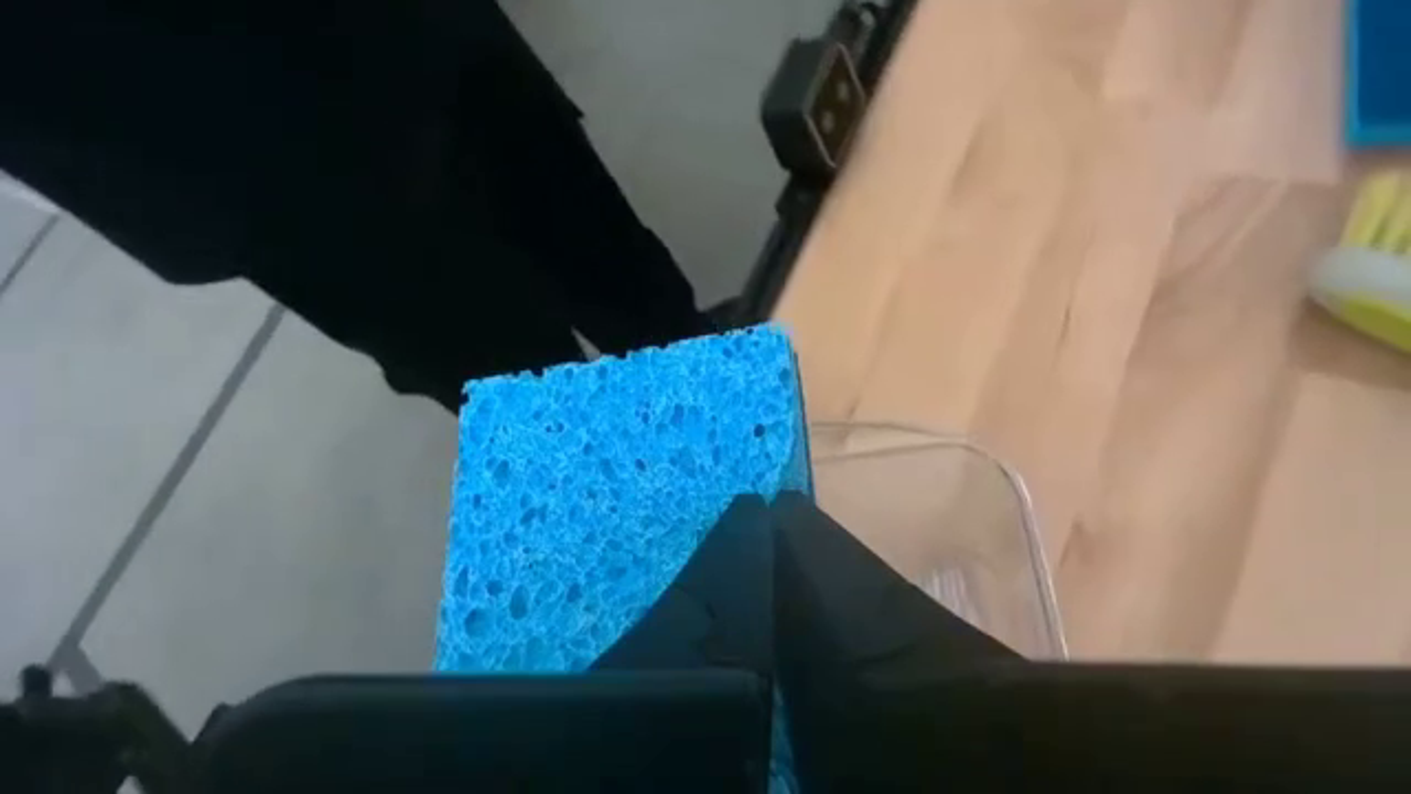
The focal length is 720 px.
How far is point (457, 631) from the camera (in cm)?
11.6
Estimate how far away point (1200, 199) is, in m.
0.284
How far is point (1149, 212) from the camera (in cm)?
29.0
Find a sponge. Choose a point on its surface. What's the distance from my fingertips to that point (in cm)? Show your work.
Where the fingertips would meet: pixel (768, 523), depth ≈ 10.9 cm
Sponge: pixel (607, 508), depth ≈ 11.8 cm
Forward = object depth − fingertip depth = 11.8 − 10.9 = 0.9 cm
Right of the fingertips ≈ -2.6 cm
Down from the fingertips ≈ -0.1 cm
Straight-line distance = √(forward² + right² + down²) = √(0.9² + (-2.6)² + (-0.1)²) = 2.8 cm
